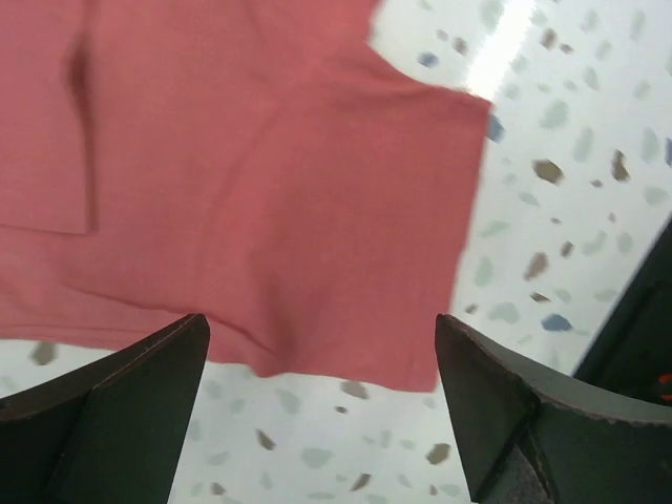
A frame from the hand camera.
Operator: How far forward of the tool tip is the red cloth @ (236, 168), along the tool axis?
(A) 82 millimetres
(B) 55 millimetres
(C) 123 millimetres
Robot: (C) 123 millimetres
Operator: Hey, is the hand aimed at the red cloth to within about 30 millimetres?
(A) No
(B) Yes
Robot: (A) No
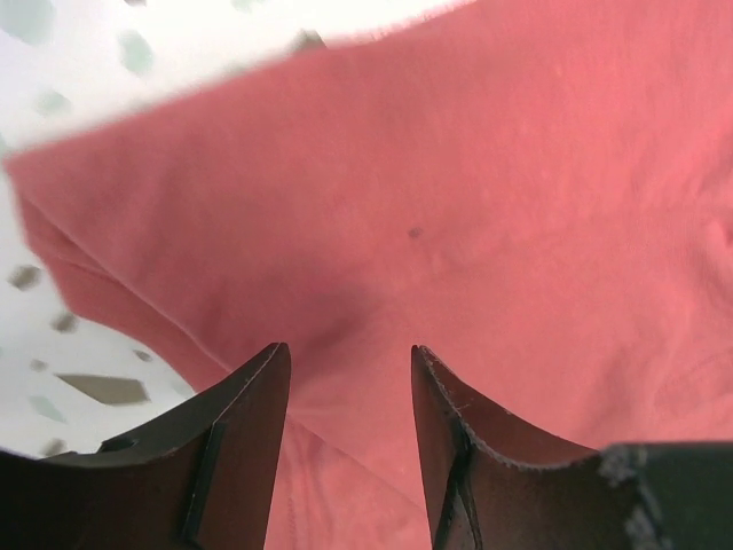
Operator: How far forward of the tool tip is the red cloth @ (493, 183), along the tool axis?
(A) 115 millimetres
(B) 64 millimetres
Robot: (B) 64 millimetres
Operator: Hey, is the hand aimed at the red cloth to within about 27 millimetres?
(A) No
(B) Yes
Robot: (A) No
